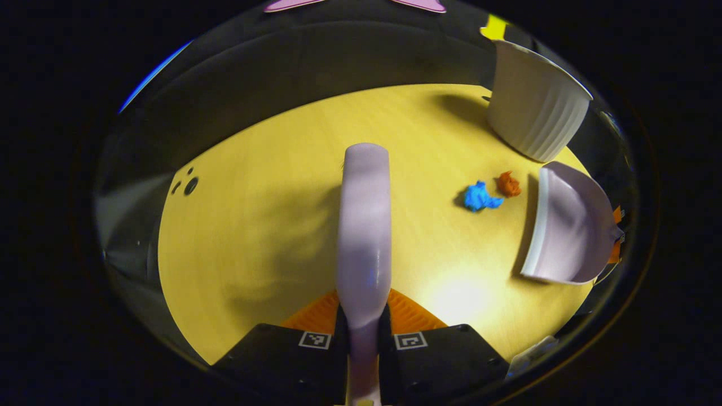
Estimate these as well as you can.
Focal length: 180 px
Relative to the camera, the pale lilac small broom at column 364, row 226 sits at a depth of 0.109 m.
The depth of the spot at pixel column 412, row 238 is 0.175 m.
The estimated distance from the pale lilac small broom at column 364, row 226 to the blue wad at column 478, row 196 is 0.156 m.
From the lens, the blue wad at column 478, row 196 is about 0.179 m away.
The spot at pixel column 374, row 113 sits 0.279 m from the camera.
